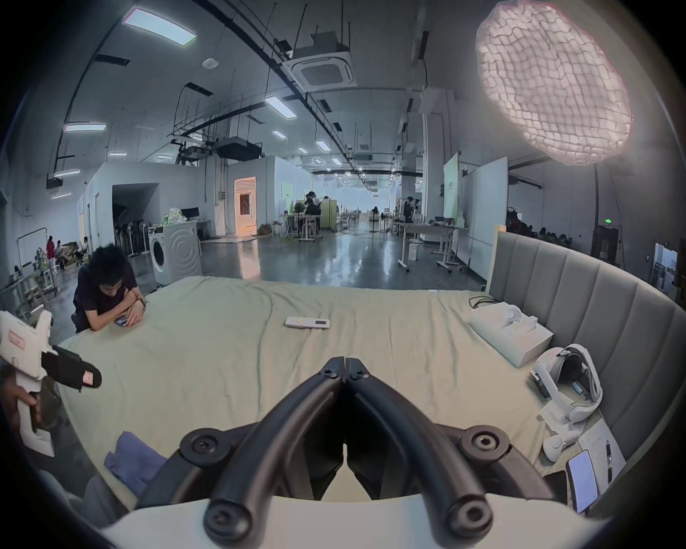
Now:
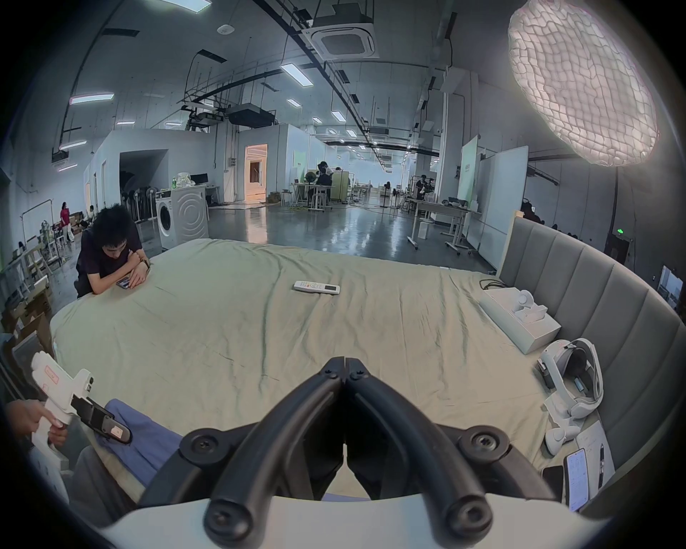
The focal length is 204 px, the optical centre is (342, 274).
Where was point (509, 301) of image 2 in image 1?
[498, 318]
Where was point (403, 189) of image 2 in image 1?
[391, 212]
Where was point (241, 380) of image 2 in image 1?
[239, 415]
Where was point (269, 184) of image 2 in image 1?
[259, 217]
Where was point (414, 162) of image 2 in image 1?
[400, 184]
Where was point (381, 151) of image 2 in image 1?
[367, 177]
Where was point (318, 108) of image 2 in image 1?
[302, 139]
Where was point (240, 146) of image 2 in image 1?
[230, 179]
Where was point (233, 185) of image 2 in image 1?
[224, 218]
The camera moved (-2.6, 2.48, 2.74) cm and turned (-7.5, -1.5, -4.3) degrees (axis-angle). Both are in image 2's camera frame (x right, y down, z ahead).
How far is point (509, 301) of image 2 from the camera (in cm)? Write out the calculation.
Same point in image 1: (498, 318)
Lens distortion: too large to triangulate
Depth by eye ≈ 56.4 cm
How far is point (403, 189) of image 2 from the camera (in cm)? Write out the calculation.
Same point in image 1: (391, 212)
Lens distortion: too large to triangulate
Depth by eye ≈ 619.8 cm
